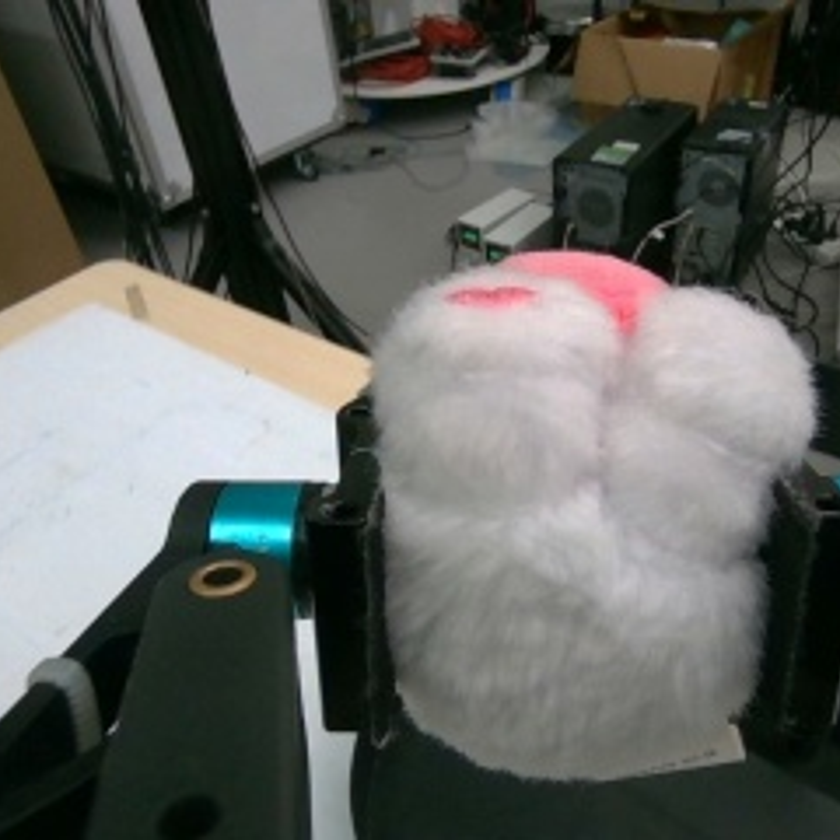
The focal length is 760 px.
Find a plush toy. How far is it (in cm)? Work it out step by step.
Pixel: (582, 526)
Opposite edges: (386, 516), (768, 516)
Size in the image = 768 − 386 = 382 px
Real size ≈ 4.2 cm
Depth = focal length × real size ÷ size in the image = 760 × 4.2 ÷ 382 = 8.4 cm
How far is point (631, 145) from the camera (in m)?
1.541
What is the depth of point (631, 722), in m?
0.080
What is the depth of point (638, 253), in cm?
163.3
